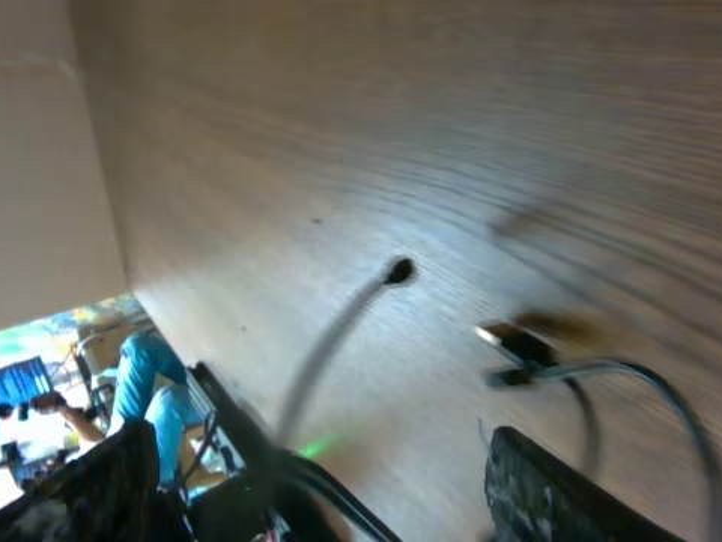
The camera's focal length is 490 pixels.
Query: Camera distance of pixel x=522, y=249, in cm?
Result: Approximately 19.4 cm.
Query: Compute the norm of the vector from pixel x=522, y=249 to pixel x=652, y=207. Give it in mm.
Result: That's roughly 49 mm.
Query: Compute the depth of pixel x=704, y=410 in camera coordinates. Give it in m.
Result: Roughly 0.159 m from the viewpoint.
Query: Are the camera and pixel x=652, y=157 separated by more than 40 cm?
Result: nope
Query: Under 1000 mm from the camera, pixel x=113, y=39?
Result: yep
